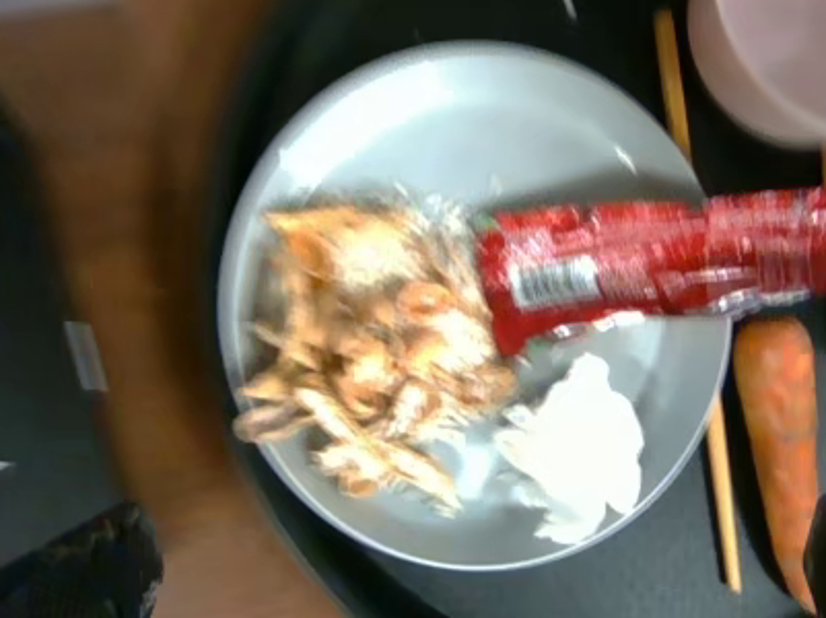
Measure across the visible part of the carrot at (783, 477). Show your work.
Physical size ~ 11.8 cm
Endpoints: (770, 319), (793, 596)
Apparent size = sqrt((793 - 770)**2 + (596 - 319)**2) = 278 px
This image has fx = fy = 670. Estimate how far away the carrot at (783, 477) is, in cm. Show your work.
Distance = focal length * physical size / apparent size = 670 * 11.8 / 278 = 28.4 cm
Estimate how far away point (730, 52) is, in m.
0.24
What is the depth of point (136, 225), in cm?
23.2
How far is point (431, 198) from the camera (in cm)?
25.2
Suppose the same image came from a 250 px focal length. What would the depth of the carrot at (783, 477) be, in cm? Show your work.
Distance = focal length * physical size / apparent size = 250 * 11.8 / 278 = 10.6 cm
